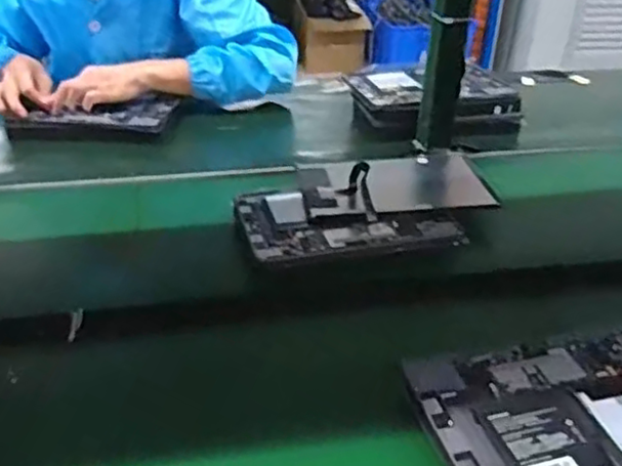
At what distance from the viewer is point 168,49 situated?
1253 mm

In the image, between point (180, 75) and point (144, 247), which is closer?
point (144, 247)

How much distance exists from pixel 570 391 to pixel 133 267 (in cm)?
55.5

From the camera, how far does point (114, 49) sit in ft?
4.14

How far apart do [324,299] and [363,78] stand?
46.3cm

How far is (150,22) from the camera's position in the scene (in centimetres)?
123.6

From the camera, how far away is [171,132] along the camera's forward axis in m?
1.07

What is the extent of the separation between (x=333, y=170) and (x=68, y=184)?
1.258 feet

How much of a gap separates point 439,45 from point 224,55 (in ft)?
1.23

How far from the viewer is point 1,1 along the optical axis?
1233 millimetres

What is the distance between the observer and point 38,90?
1101mm

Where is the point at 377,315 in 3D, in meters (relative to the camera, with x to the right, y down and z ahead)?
(0.084, 0.106, 0.845)

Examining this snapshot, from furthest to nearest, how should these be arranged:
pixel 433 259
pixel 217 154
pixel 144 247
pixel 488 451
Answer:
pixel 217 154 > pixel 144 247 > pixel 433 259 > pixel 488 451

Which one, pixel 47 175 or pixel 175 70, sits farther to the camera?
pixel 175 70

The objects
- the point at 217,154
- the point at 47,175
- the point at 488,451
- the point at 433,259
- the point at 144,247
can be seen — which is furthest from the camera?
the point at 217,154

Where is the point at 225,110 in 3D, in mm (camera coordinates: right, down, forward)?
(-151, -216, 1217)

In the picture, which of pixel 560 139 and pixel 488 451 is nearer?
pixel 488 451

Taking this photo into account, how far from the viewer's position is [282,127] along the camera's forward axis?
49.11 inches

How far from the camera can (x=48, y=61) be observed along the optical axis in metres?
1.31

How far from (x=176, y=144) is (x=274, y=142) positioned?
21.0 centimetres

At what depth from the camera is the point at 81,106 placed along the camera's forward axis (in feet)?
3.56

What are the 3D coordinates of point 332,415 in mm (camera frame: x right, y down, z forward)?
(29, 242, 874)

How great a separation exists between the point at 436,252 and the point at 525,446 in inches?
11.56
